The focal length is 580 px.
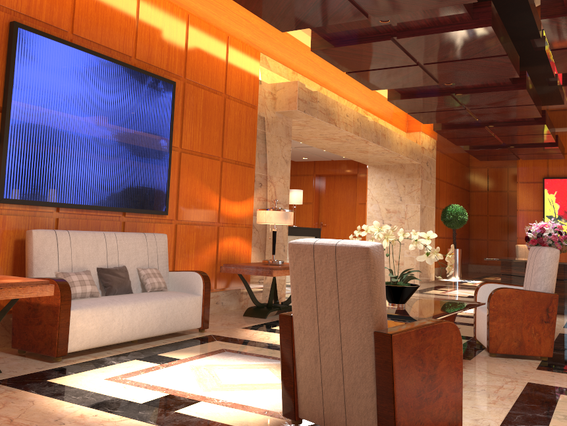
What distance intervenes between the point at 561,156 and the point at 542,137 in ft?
10.2

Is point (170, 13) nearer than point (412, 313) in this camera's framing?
No

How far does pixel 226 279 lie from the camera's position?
24.0ft

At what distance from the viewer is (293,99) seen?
823cm

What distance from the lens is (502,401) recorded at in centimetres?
375

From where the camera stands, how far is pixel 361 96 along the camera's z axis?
11230 mm

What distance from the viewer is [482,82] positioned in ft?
28.6

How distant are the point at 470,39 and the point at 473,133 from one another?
20.1 feet

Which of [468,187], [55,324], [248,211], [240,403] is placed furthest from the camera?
[468,187]

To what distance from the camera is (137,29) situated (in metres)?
5.83

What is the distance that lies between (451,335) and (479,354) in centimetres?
265

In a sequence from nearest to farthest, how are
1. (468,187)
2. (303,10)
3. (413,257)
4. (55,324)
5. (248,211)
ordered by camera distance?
(55,324) < (303,10) < (248,211) < (413,257) < (468,187)

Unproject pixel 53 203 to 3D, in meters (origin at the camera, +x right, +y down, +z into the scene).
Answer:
(-1.95, -0.08, 4.92)

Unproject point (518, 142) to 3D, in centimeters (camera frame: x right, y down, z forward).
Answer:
(535, -161, 1326)

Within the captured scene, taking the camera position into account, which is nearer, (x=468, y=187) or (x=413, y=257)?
(x=413, y=257)

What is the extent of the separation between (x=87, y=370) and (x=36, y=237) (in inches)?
47.0

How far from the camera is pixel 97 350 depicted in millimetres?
4712

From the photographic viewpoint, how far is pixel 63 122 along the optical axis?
4994mm

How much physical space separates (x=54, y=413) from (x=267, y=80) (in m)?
5.90

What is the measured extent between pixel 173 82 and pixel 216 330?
8.71 ft

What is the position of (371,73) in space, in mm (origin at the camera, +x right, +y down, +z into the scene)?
(1244, -1962, 8128)

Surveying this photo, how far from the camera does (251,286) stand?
789 centimetres

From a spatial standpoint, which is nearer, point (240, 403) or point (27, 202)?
point (240, 403)
